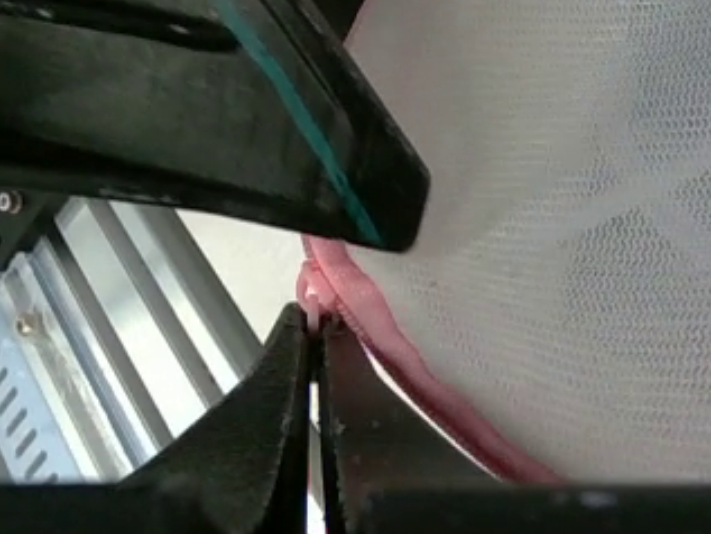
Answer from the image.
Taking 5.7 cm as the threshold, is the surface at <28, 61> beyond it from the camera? Yep
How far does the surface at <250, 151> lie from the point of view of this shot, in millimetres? 116
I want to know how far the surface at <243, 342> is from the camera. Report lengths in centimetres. 30.6
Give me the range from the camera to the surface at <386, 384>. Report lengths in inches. 4.4
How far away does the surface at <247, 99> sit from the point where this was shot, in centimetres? 11.4
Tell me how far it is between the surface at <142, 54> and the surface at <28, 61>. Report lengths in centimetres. 1.7
